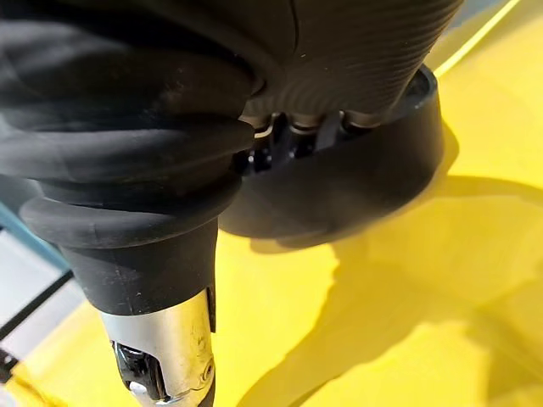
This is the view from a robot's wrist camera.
Operator: Say whether the point at <267, 73> is located less than 10 cm from the camera that shot this.
Robot: yes
Operator: Range to the point at <159, 334>? (in cm)
Robot: 7.4 cm
Operator: Taking depth into account, what's the distance between the point at <485, 331> and the point at <529, 278>? (in cm)
Robot: 3.0 cm
Operator: Measure how much further back the point at <405, 148> is relative to the point at <485, 331>. (in cm)
Robot: 2.2 cm
